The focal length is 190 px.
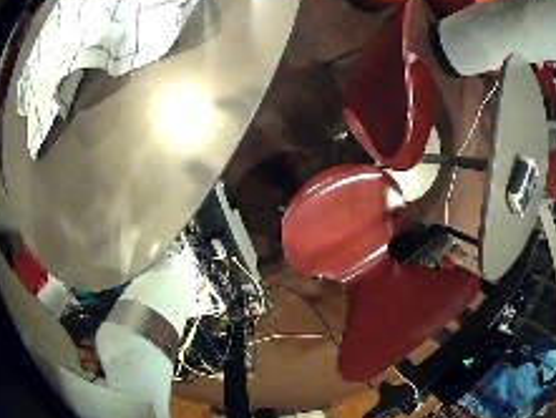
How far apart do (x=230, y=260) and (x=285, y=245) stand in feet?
0.885

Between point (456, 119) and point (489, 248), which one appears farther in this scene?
point (456, 119)

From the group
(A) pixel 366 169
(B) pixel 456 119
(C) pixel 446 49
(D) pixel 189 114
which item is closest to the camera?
(D) pixel 189 114

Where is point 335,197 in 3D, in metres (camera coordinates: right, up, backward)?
(0.192, 0.036, -0.616)

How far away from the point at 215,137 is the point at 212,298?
0.286m

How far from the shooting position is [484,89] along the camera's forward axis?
3.070ft

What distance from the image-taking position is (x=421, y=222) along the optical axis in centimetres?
132.3

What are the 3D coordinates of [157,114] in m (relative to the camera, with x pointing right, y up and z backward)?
(-0.144, 0.098, -0.186)

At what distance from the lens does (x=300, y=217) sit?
623 mm

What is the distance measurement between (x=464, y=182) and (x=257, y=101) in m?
2.132

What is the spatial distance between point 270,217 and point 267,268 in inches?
12.74

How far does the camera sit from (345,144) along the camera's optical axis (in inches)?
38.75

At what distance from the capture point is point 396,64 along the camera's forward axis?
7.29 inches

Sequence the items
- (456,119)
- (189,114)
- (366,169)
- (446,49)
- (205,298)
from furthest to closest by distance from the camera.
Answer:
(456,119) > (446,49) > (366,169) > (205,298) > (189,114)

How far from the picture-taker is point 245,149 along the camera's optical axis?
3.131ft

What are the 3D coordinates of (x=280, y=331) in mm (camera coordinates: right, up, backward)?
(-21, -833, -1213)

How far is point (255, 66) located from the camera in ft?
0.586

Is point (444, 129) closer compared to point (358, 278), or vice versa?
point (358, 278)

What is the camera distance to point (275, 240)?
111.8cm

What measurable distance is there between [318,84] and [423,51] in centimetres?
99.4

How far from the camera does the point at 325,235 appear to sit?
0.656 m

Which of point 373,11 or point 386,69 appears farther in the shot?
point 373,11

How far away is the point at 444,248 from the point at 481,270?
27.59 inches
